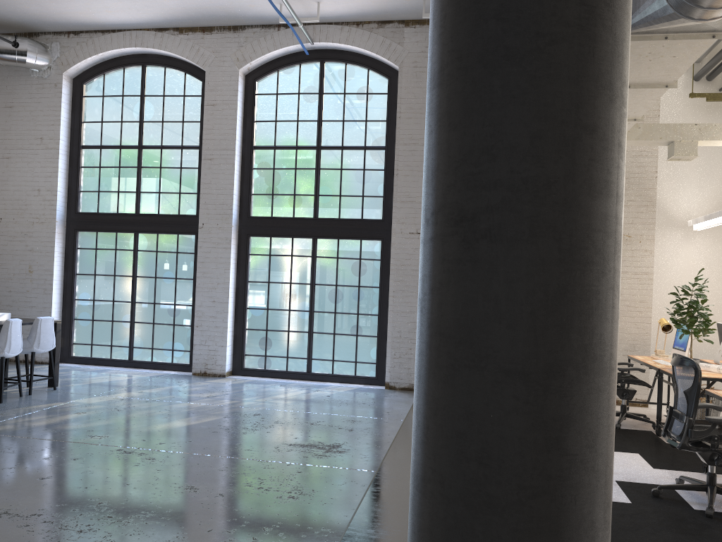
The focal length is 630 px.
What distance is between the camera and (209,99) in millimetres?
9718

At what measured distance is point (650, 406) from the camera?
851cm

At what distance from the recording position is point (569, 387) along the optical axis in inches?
57.1

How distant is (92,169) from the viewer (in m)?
10.4

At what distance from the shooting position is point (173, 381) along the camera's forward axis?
355 inches

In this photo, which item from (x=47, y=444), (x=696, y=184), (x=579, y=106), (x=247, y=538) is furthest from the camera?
(x=696, y=184)

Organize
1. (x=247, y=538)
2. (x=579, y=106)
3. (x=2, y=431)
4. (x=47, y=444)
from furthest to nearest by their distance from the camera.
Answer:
(x=2, y=431)
(x=47, y=444)
(x=247, y=538)
(x=579, y=106)

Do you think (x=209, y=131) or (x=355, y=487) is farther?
(x=209, y=131)

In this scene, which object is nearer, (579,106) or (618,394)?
(579,106)

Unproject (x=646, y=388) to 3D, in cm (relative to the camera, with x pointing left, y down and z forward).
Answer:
(-390, 147, 852)

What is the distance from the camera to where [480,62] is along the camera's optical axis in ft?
4.92

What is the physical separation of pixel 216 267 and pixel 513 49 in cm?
859

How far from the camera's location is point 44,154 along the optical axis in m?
10.2

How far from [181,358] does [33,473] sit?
5.44m

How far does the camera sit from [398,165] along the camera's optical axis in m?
9.17

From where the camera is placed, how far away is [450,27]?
5.16ft

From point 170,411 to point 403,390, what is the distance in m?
3.46

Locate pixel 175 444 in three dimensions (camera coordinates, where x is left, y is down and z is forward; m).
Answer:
(1.67, 1.47, 5.63)

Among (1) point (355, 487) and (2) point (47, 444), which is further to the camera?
(2) point (47, 444)

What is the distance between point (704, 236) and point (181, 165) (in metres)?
7.82

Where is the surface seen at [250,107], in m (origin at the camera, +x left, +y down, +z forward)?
(1.74, -2.73, 9.87)

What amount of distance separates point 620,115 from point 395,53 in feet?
26.9

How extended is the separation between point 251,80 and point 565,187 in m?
9.19
